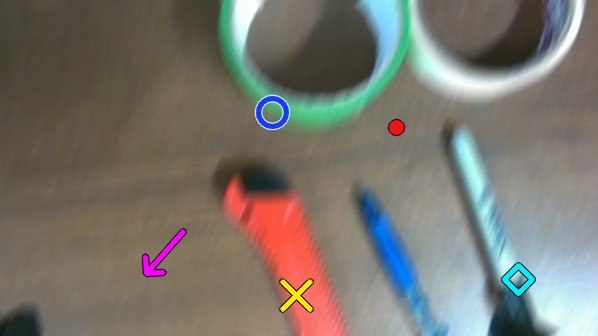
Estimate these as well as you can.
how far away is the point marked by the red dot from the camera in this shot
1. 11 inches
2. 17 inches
1
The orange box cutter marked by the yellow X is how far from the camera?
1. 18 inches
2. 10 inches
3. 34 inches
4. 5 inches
2
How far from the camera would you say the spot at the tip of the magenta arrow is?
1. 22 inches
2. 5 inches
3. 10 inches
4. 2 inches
3
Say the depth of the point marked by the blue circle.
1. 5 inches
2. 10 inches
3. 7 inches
2
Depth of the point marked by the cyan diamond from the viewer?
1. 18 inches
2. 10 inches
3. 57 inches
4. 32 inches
2
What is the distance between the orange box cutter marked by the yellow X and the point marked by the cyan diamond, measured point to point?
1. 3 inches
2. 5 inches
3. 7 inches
2
